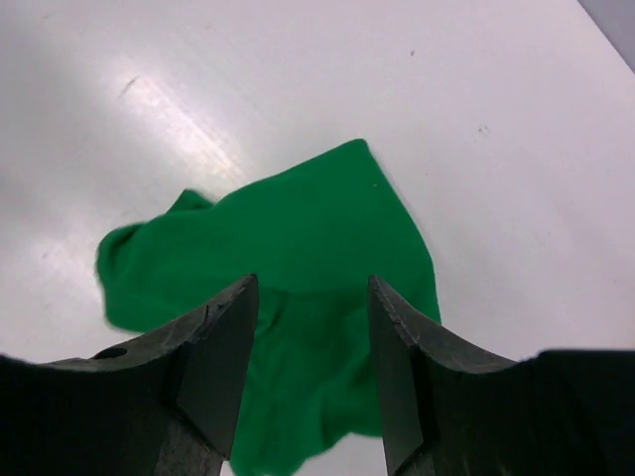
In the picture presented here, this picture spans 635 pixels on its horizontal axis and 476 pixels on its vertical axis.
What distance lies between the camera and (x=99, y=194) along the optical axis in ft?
0.859

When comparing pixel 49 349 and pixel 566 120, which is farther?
pixel 566 120

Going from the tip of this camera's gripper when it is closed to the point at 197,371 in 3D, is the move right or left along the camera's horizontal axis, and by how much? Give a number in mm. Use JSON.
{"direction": "left", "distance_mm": 22}

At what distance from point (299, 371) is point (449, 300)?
13.3cm

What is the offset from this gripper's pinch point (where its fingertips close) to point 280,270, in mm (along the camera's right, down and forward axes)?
(-25, 4, 109)

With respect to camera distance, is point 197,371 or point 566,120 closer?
point 197,371

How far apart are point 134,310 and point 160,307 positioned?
14 millimetres

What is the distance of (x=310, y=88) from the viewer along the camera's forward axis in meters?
0.288

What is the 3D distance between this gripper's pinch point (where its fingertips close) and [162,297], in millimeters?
120

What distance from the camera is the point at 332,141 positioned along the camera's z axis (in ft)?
0.958

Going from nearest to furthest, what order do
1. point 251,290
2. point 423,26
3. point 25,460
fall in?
point 25,460
point 251,290
point 423,26

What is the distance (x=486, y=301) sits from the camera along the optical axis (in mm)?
318

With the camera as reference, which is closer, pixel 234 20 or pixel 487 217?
pixel 234 20

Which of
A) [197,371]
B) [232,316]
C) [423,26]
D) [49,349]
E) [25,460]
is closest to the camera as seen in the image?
[25,460]

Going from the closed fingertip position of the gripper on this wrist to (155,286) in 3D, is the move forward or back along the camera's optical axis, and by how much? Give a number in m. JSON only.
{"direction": "forward", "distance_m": 0.076}

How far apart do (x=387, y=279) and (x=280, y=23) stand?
20.2 centimetres

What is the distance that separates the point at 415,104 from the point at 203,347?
27.0cm

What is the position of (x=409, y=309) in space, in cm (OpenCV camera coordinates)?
(2.3, 2.0, 10.8)

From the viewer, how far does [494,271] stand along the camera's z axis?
0.319 metres

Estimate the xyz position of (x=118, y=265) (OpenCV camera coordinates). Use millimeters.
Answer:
(-120, 17, 225)

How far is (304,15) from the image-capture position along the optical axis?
287mm

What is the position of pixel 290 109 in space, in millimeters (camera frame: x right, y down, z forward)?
(-26, -92, 285)

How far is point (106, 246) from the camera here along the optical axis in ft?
0.754

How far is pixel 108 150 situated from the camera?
263 millimetres

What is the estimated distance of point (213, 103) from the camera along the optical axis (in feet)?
0.903

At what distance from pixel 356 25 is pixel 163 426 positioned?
0.303 meters

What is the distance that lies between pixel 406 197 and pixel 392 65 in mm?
102
